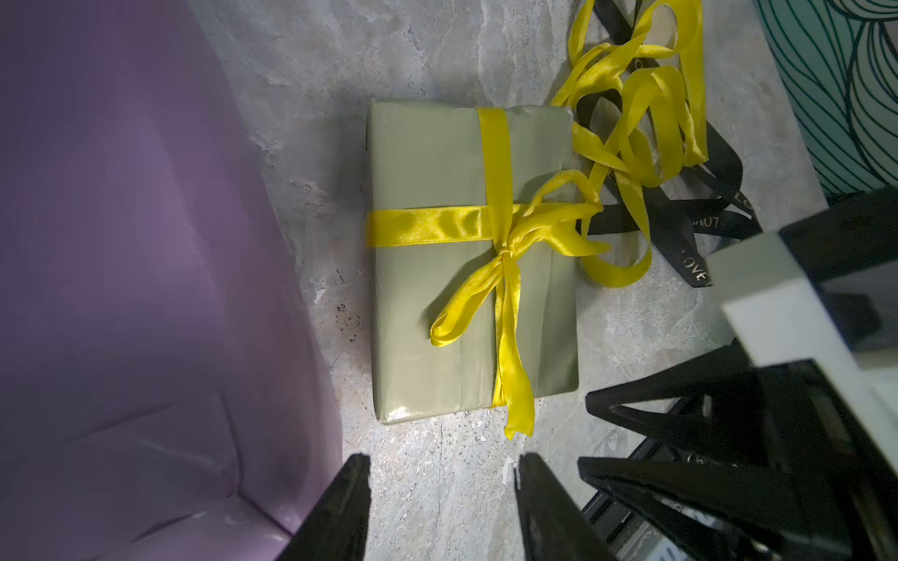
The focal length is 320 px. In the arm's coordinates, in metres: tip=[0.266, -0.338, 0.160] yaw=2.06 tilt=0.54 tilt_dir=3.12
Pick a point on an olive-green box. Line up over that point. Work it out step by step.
Olive-green box: at (436, 291)
Where the gripper would land: (398, 378)
Gap right in the image ≈ 0.023 m
Gap up in the image ≈ 0.047 m
Image right, in the arm's axes = (cos(yaw), sin(yaw)) = (cos(2.06), sin(2.06)) = (-0.470, 0.883)
Image up, in the arm's axes = (-sin(yaw), cos(yaw)) = (-0.883, -0.470)
Move = gap right * image right + gap up * image up = 0.023 * (-0.470, 0.883) + 0.047 * (-0.883, -0.470) = (-0.052, -0.002) m
Goal = tip + move = (0.266, -0.338) + (-0.052, -0.002) = (0.214, -0.340) m
Length of the move = sqrt((-0.052)^2 + (-0.002)^2) = 0.052 m
Lined up to begin with (within 0.02 m)? 0.052 >= 0.02, so no
